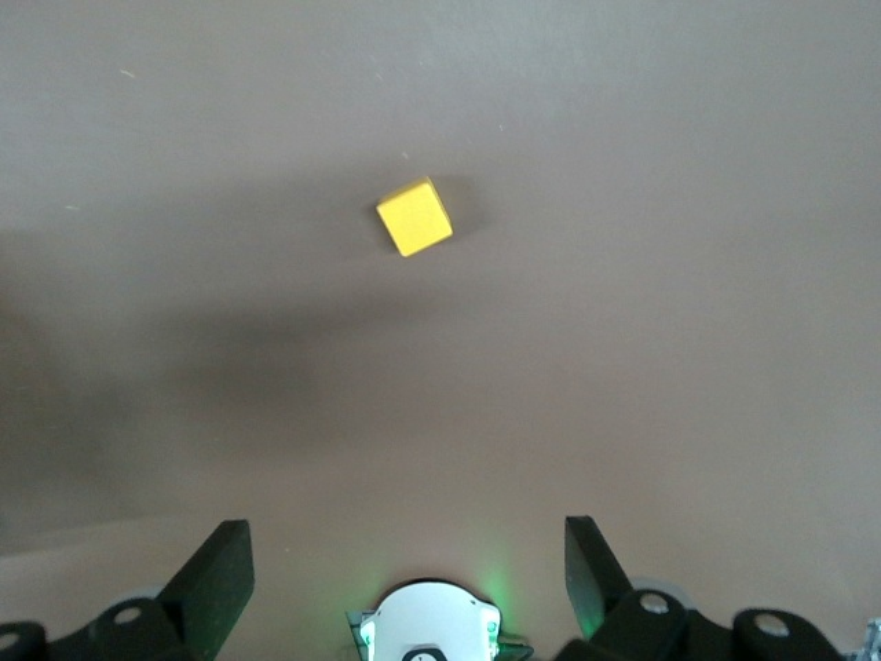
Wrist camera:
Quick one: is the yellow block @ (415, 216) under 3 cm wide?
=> No.
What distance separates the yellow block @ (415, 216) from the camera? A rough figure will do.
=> Somewhere near 47 cm.
